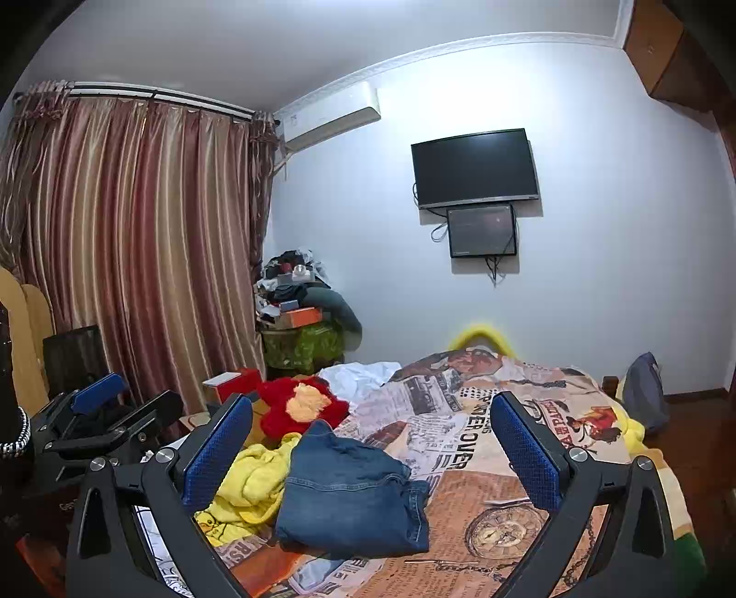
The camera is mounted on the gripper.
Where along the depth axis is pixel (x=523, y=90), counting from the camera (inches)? It's about 46.7 inches away.
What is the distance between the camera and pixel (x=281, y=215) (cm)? Roughly 232.5 centimetres from the viewpoint.
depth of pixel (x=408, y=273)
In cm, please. Pixel (x=408, y=273) sits about 185.4 centimetres away.
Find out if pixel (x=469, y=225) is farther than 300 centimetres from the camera Nope.
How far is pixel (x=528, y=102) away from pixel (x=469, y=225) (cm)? Close to 95.6 centimetres.
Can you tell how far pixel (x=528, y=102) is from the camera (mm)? Close to 1198 millimetres.
